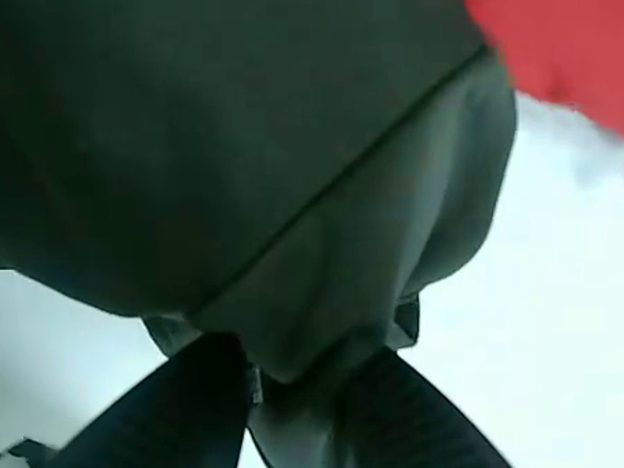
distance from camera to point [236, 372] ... 0.113 metres
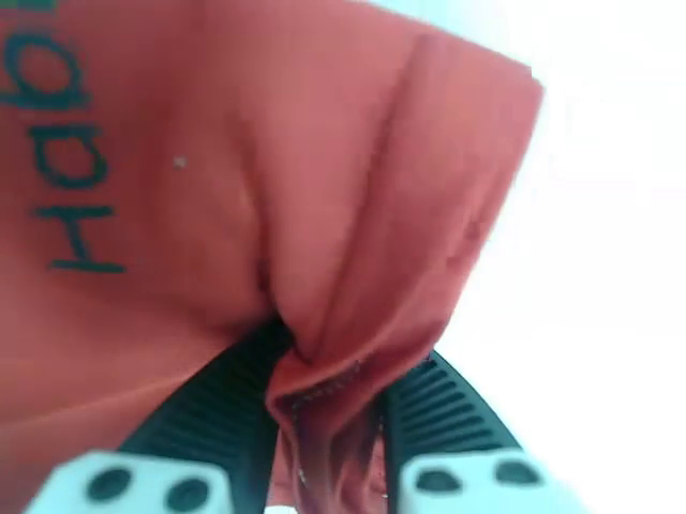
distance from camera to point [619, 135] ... 0.107 metres
